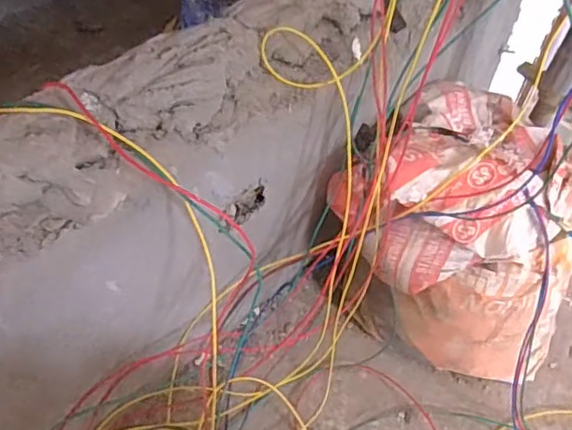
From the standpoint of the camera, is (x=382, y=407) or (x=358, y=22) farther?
(x=382, y=407)

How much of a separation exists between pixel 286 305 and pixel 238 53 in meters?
0.516

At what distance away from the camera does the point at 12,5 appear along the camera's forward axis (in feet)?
4.833

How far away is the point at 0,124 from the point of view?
0.524m

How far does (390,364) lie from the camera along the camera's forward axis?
3.148 ft

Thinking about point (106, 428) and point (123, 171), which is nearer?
point (123, 171)

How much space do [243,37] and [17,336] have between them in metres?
0.408

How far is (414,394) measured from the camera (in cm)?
93.4

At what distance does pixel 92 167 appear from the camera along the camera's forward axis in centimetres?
55.1

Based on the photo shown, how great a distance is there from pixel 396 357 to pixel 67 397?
1.756ft

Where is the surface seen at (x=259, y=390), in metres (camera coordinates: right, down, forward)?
(-0.042, 0.279, 0.890)

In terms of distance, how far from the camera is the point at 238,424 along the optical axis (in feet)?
2.863

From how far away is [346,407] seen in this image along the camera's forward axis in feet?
3.034

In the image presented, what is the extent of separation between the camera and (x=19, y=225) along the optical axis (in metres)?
0.530

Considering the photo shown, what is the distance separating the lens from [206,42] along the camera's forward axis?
24.62 inches

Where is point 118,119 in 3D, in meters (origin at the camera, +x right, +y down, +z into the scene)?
(-0.168, -0.096, 0.571)

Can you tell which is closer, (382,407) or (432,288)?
(432,288)

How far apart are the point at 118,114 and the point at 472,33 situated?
2.045ft

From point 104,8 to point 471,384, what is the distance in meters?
1.390

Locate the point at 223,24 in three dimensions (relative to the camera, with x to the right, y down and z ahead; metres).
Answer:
(-0.072, -0.218, 0.650)

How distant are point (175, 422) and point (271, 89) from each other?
0.542 metres

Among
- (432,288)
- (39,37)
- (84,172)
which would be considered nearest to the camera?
(84,172)

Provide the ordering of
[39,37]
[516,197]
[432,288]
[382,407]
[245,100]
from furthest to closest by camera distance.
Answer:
[39,37] > [382,407] > [432,288] > [516,197] > [245,100]
